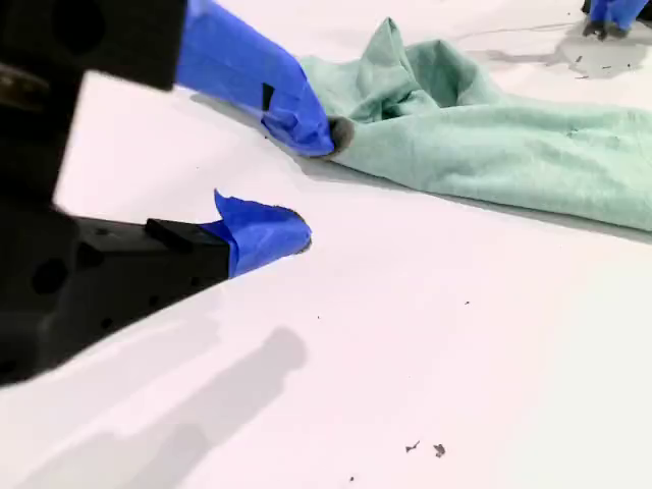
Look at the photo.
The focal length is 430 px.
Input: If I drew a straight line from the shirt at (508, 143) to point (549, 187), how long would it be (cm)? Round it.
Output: Around 3 centimetres, point to point.
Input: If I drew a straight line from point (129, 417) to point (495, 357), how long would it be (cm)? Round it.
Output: Around 10 centimetres, point to point.
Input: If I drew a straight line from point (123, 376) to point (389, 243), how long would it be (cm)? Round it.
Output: Around 10 centimetres, point to point.
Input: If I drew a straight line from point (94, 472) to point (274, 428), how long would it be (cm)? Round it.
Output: Around 4 centimetres, point to point.
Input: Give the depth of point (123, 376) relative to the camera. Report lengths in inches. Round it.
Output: 5 inches.
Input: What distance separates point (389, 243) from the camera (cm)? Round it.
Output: Its depth is about 17 centimetres.
